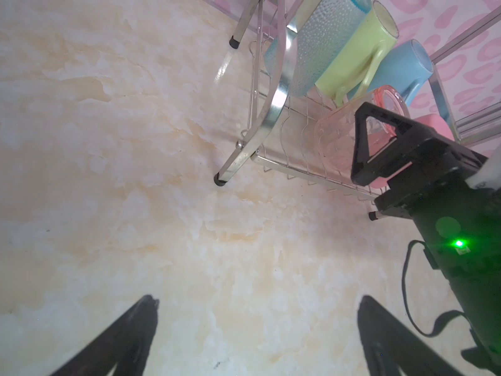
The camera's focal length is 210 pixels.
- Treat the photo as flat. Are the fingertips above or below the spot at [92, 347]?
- Above
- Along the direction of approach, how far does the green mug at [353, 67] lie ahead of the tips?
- Roughly 27.2 centimeters
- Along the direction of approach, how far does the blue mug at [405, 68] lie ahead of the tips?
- Roughly 28.4 centimeters
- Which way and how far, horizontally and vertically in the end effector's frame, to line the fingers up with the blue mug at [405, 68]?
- Right: 22.6 centimeters, up: 9.6 centimeters
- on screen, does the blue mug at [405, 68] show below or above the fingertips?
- Above
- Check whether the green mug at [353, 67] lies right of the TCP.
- Yes
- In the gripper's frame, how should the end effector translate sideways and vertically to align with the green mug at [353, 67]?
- Right: 14.4 centimeters, up: 9.7 centimeters
